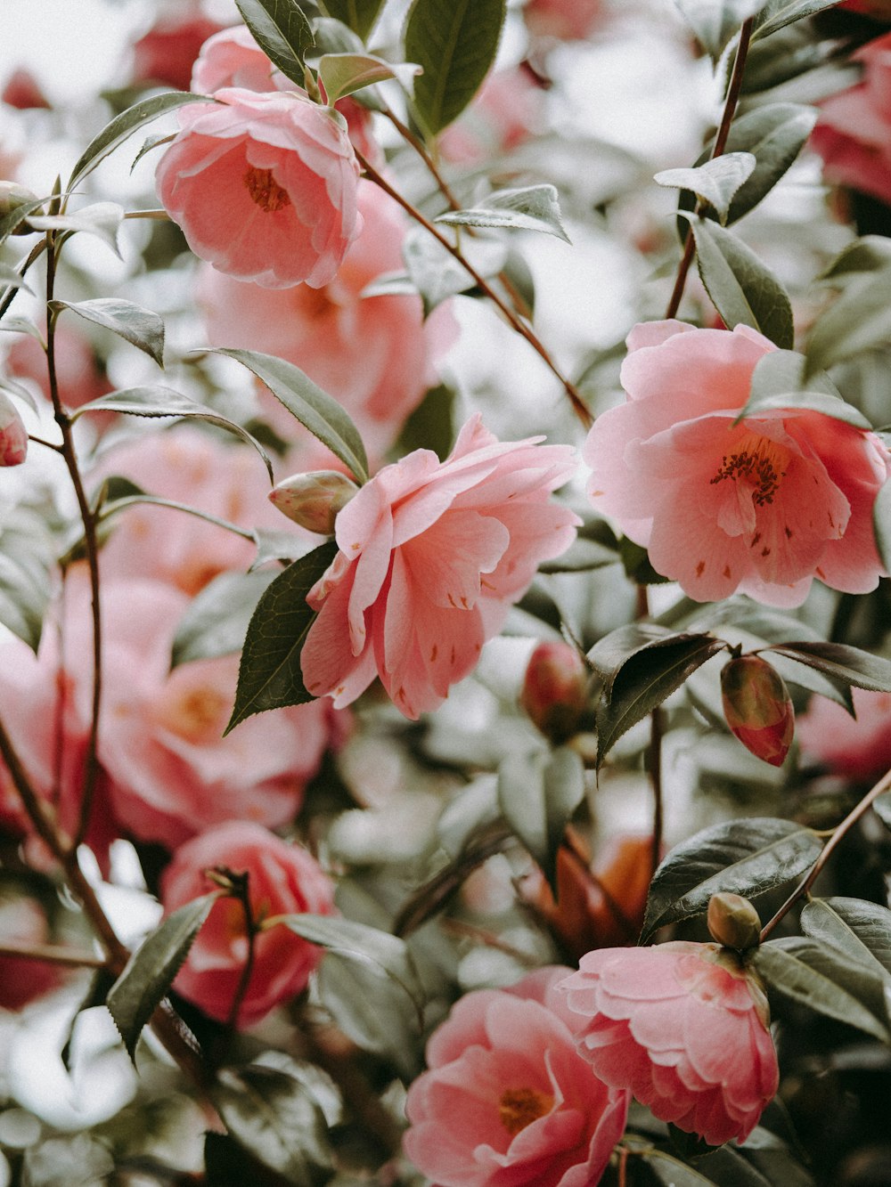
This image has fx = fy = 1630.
Q1. Find the distance between the blossom facing camera @ (434, 567) and the camera. Give it in inches. Answer in a sentence.
A1. The range from the camera to the blossom facing camera @ (434, 567) is 17.4 inches.

Q2. Between the green leaf @ (169, 409) and the blossom facing camera @ (434, 567), how far is it in inches? Answer in a sentence.
A2. The green leaf @ (169, 409) lies at a distance from the blossom facing camera @ (434, 567) of about 3.3 inches.

Q3. I need to know which is nearer the camera, the green leaf @ (169, 409) or the spot at (457, 80). Answer in a sentence.
A3. Of the two, the green leaf @ (169, 409) and the spot at (457, 80), the one nearest the camera is the green leaf @ (169, 409).

Q4. Depth estimate for the red-tinged bud @ (758, 708), please. Give it in inches. Answer in a sentence.
A4. The range from the camera to the red-tinged bud @ (758, 708) is 17.5 inches.

Q5. Estimate depth: the spot at (188, 158). Give it in inches. Answer in a sentence.
A5. Seen from the camera, the spot at (188, 158) lies at a depth of 17.0 inches.

Q6. Is the brown stem @ (715, 152) further away from the camera than the spot at (823, 731)?
A6. no

Q7. Tell me the distance from the viewpoint to the spot at (206, 235). Give it in inches. Answer in a sentence.
A7. The spot at (206, 235) is at a depth of 17.8 inches.

